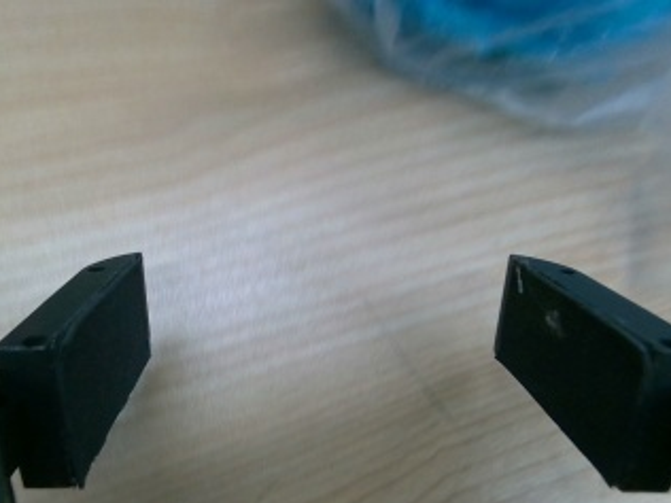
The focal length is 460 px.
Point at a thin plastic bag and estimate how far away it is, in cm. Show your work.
Position in the image: (565, 60)
Opposite edges: (387, 63), (669, 63)
Size in the image = 669 − 387 = 282 px
True size ≈ 10.2 cm
Distance = focal length × true size / size in the image = 460 × 10.2 / 282 = 16.6 cm
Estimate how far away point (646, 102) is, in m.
0.15
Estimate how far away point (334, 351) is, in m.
0.11
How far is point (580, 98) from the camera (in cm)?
15.4
